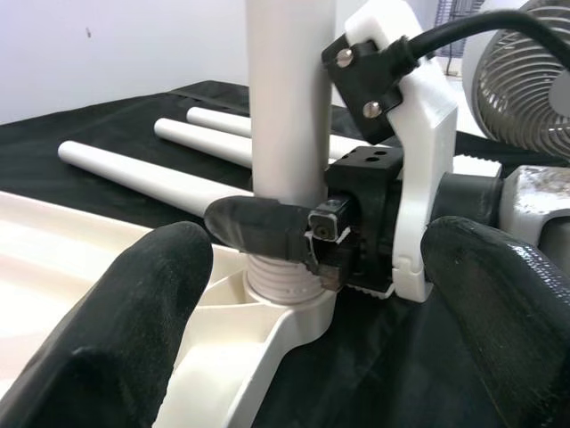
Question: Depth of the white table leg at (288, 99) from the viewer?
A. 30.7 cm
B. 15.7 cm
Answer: B.

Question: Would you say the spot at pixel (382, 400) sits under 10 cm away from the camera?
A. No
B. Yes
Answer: A.

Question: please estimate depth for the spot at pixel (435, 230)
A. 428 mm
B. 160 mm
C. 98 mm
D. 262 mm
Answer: C.

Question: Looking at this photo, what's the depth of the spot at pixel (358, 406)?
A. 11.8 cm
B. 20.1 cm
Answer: B.

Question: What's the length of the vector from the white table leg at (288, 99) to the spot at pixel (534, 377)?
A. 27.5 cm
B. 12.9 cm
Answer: B.

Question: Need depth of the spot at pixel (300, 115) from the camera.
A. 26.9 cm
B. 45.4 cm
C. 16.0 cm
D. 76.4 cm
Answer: C.

